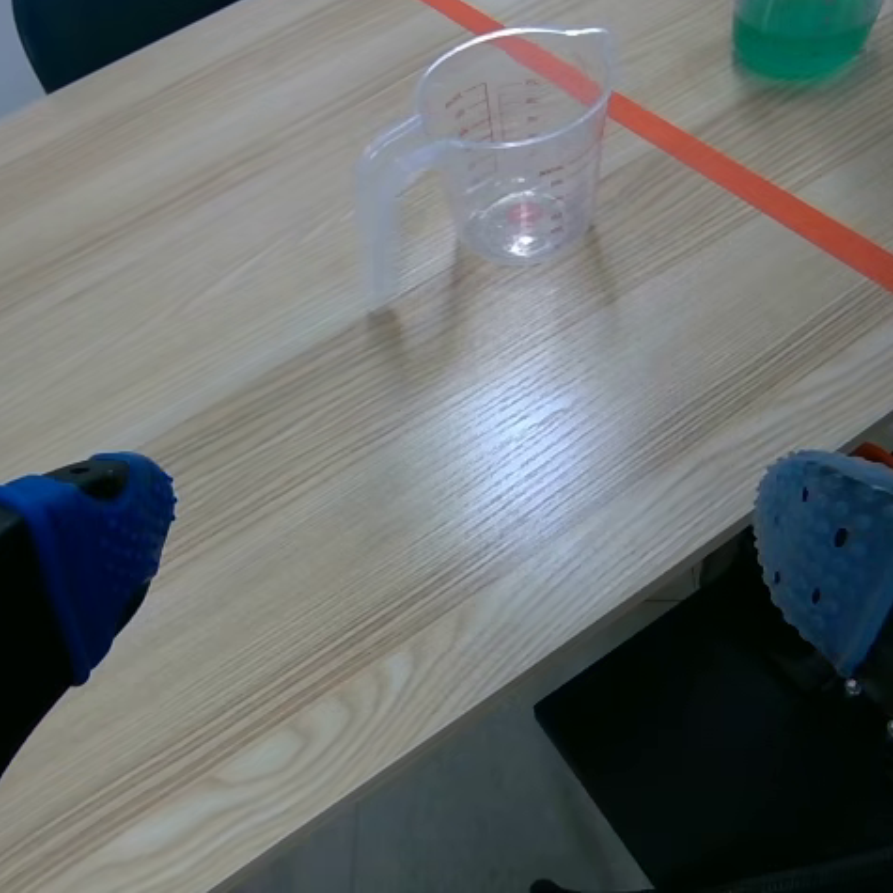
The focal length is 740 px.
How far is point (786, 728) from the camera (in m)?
0.452
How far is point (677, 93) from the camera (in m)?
0.448
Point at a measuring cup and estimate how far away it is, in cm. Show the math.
Position in the image: (516, 196)
Edge pixels: (455, 49), (516, 264)
Apparent span = √((516 − 455)² + (264 − 49)²) = 223 px
True span ≈ 11.0 cm
Depth = focal length × true span ÷ apparent span = 740 × 11.0 ÷ 223 = 36.5 cm
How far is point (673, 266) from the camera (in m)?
0.375
